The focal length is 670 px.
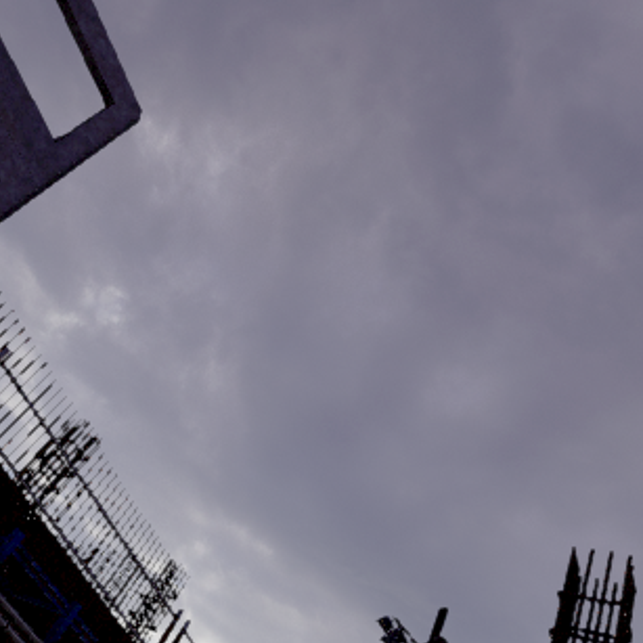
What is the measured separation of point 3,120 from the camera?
42.3 ft

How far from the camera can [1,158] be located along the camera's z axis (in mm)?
12779

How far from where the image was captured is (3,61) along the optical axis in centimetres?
1299

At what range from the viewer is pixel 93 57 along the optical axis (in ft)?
49.7

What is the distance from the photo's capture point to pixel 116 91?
15.7 meters

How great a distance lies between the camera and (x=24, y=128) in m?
13.3

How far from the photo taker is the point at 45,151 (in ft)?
45.2
